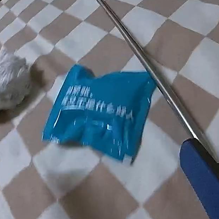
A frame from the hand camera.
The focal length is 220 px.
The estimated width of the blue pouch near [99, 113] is 63 mm.
